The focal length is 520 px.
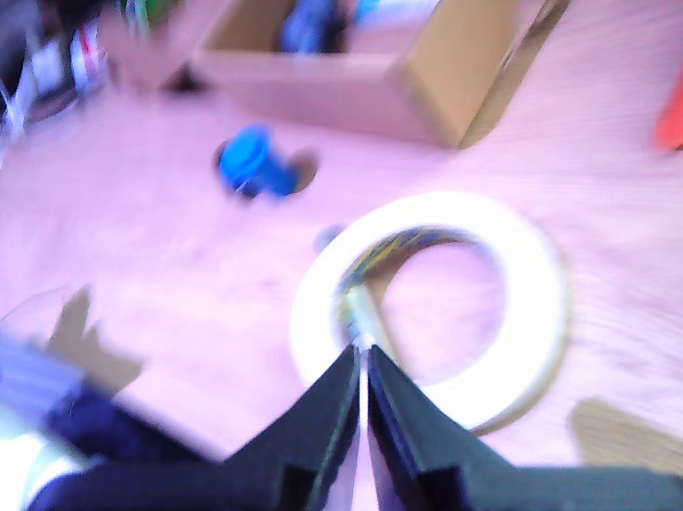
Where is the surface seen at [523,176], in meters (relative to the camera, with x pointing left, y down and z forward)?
(-0.090, -0.039, 0.255)

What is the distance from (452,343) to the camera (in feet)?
0.77

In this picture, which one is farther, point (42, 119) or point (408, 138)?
point (42, 119)

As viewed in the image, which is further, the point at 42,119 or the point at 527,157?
the point at 42,119

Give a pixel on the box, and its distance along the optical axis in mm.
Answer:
(360, 79), 253 mm

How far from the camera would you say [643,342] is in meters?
0.19

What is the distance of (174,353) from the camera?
1.124 feet

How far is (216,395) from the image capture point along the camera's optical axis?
0.996ft

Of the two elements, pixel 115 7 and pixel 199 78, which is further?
pixel 115 7

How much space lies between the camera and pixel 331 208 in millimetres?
323

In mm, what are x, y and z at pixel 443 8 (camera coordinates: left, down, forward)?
(-48, -116, 241)

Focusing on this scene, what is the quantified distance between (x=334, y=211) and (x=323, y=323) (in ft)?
0.31

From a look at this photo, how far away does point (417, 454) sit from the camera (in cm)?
8.1

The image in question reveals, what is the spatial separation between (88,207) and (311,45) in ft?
0.95

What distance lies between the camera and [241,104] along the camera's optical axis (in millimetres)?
394

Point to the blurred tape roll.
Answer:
[519,306]

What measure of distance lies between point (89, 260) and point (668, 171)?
441 millimetres

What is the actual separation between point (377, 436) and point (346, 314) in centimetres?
15.3

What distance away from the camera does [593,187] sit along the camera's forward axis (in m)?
0.23
